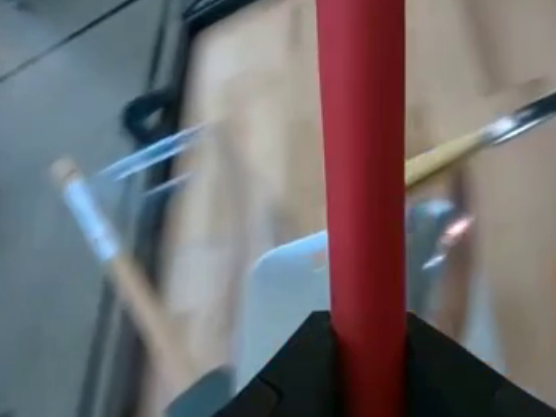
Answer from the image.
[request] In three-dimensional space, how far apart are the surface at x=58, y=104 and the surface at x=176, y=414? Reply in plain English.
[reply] Going straight from the surface at x=58, y=104 to the surface at x=176, y=414 covers 2.94 m.
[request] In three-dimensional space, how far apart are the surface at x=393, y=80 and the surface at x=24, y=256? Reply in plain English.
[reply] Going straight from the surface at x=393, y=80 to the surface at x=24, y=256 covers 2.59 m.
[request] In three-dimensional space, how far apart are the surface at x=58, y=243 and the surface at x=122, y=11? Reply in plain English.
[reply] Going straight from the surface at x=58, y=243 to the surface at x=122, y=11 covers 1.55 m.
